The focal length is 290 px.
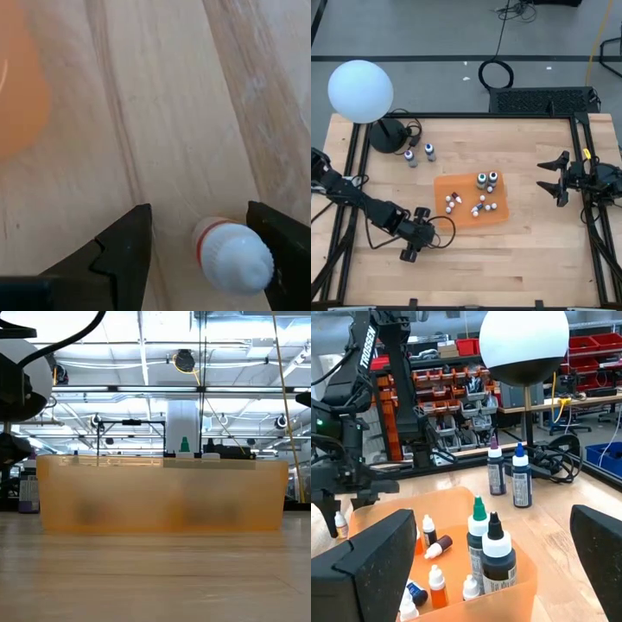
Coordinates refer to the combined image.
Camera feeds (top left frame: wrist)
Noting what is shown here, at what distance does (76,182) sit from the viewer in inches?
4.10

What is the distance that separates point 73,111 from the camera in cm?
10.6

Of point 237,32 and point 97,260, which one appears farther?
point 237,32

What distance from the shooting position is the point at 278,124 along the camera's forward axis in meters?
0.10

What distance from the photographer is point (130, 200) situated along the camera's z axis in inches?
4.06

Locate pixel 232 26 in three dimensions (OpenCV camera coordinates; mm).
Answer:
(29, -49, 109)

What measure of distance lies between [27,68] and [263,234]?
0.10 m

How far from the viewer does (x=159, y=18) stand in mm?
109

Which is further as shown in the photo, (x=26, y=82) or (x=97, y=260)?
(x=26, y=82)

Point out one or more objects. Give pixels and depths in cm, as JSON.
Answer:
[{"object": "small food coloring bottle", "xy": [232, 256], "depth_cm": 6.9}, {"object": "white cap", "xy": [248, 263], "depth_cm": 6.7}]

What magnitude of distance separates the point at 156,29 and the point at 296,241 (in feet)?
0.28

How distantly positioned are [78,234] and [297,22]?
11.3cm

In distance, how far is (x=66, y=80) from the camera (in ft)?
0.35

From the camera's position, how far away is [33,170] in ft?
0.34

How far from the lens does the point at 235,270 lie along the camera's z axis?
68mm

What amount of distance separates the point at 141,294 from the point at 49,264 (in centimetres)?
3.6

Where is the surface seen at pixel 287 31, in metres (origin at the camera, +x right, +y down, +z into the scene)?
(0.050, -0.048, 0.109)
